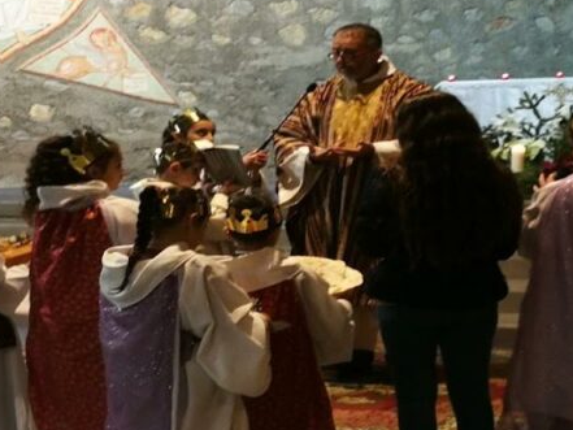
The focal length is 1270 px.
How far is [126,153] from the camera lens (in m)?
11.5

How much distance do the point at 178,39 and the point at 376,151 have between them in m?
6.45

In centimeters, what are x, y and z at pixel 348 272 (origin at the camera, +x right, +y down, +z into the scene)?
(20, 18, 400)

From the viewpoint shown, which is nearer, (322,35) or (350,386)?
(350,386)

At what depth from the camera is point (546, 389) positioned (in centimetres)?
395

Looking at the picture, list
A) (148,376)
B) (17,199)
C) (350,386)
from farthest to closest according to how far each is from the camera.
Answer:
(17,199)
(350,386)
(148,376)

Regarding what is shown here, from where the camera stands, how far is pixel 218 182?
523 cm

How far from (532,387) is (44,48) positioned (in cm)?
830

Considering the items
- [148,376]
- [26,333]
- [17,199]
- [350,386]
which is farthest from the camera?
[17,199]

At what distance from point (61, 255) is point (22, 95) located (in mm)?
7547

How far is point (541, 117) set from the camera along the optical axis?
27.5 feet

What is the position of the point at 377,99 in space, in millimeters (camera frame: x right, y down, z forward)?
(387, -493, 5421)

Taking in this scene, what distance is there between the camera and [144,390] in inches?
138

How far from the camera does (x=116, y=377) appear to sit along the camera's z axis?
3573 mm

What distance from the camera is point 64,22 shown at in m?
11.4

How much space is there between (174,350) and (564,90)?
555cm

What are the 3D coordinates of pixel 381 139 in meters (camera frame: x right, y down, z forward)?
(0.40, -0.32, 5.36)

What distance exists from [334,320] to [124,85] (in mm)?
7897

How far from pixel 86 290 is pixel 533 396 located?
1.49 metres

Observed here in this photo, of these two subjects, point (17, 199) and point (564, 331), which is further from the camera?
point (17, 199)

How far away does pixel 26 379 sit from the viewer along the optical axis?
4475mm

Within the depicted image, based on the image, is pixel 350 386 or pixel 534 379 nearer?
pixel 534 379

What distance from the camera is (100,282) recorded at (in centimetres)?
361
